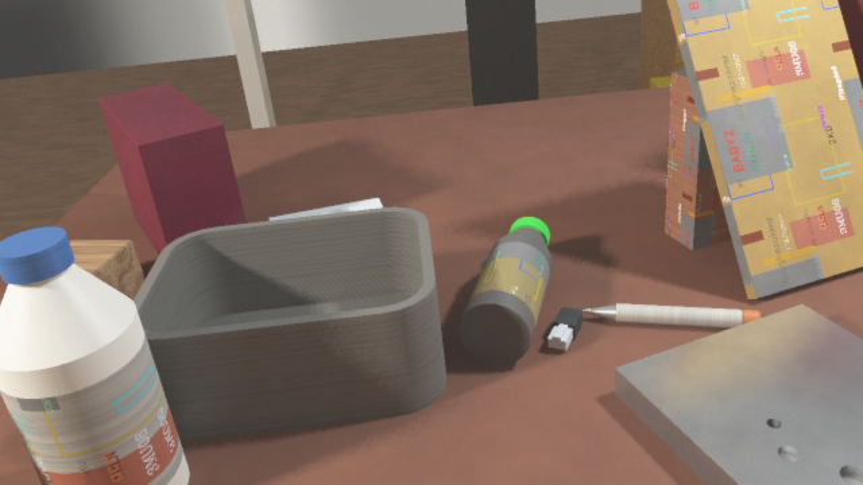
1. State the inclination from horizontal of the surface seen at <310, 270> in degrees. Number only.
90
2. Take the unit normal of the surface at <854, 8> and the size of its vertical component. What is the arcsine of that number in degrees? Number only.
0
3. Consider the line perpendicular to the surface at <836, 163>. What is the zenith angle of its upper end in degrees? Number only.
60
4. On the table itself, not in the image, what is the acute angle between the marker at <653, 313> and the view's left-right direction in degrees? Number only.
15
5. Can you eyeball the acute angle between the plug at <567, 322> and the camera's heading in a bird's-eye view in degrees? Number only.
28
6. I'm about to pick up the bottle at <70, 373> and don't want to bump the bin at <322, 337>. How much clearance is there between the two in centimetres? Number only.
0.9
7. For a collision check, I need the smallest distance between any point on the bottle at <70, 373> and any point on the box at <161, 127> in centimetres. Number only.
18.7
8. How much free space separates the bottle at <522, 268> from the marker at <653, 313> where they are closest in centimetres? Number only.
2.7
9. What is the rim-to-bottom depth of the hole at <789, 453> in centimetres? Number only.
0.4
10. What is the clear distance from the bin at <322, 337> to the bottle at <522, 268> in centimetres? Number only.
1.1
